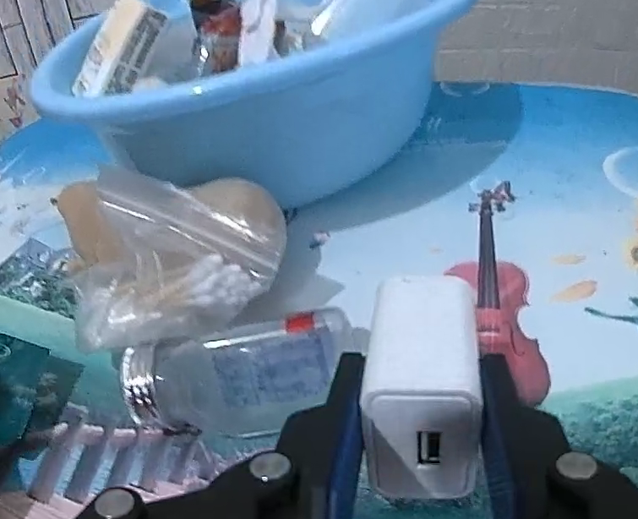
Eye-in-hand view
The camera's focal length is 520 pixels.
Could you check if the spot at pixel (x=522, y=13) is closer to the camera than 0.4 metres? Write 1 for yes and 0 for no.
0
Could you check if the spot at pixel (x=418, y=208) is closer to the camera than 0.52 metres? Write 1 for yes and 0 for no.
1
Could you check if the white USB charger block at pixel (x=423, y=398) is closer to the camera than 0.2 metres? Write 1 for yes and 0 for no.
1
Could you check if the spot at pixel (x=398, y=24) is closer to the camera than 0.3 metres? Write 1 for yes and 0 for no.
1
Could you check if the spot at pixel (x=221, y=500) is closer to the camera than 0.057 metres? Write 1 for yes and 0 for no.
0
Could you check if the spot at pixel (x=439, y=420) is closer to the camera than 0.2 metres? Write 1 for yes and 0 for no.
1
